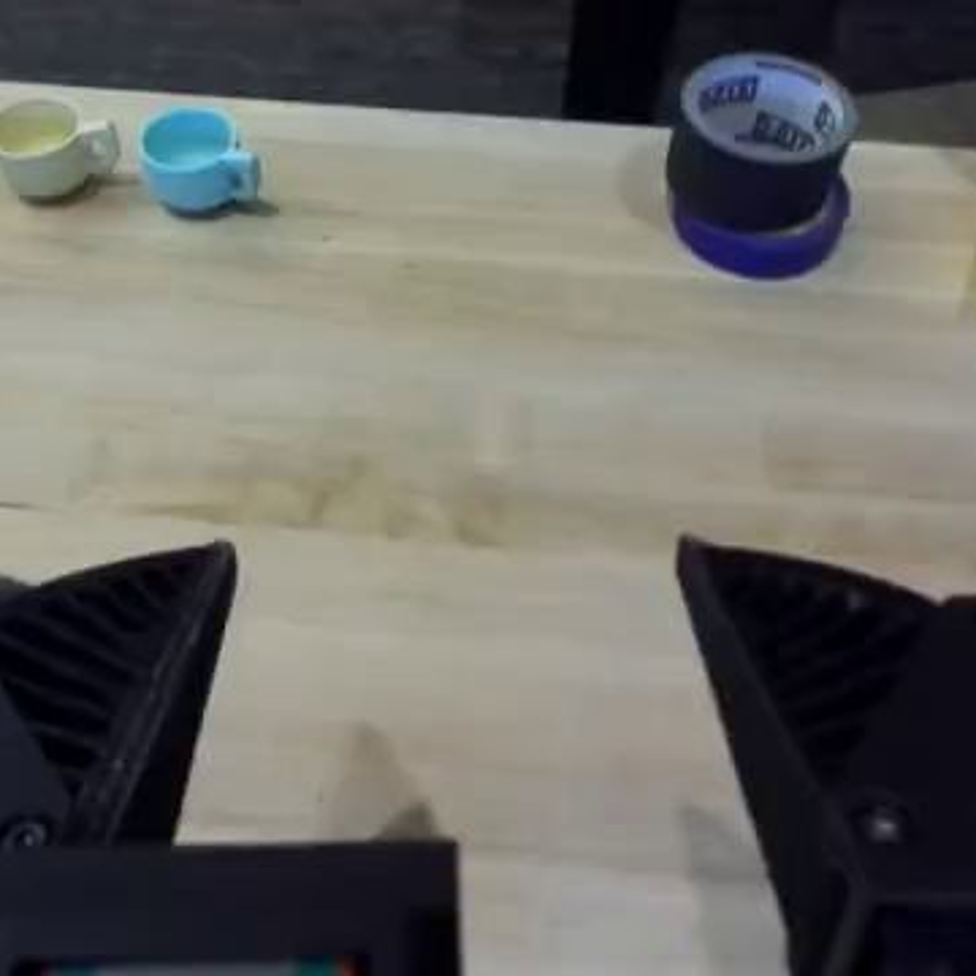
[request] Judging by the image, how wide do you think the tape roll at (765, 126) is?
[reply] ~9 cm
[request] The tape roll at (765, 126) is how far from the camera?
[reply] ~58 cm
